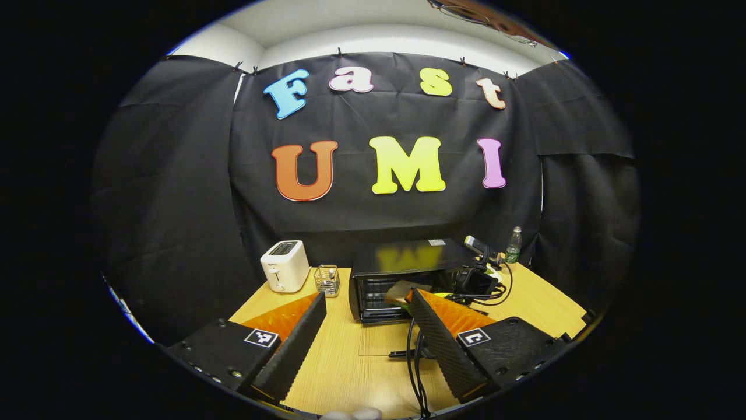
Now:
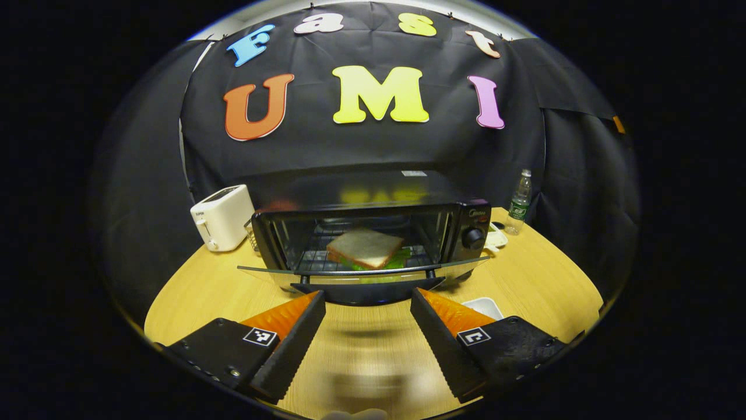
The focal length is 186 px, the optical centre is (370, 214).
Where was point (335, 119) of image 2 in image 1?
[374, 190]
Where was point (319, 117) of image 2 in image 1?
[360, 186]
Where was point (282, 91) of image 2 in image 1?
[328, 159]
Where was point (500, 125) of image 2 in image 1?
[502, 183]
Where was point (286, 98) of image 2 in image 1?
[332, 167]
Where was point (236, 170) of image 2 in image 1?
[289, 226]
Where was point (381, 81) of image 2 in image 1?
[408, 154]
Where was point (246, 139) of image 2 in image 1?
[298, 200]
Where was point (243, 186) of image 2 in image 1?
[301, 242]
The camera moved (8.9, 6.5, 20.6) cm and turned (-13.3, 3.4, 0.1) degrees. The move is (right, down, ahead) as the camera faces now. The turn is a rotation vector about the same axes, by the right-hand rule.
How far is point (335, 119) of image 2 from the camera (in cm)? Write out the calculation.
In image 1: (374, 190)
Lens distortion: too large to triangulate
Depth ~ 54.7 cm
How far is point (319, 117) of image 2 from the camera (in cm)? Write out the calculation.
In image 1: (360, 186)
Lens distortion: too large to triangulate
Depth ~ 53.7 cm
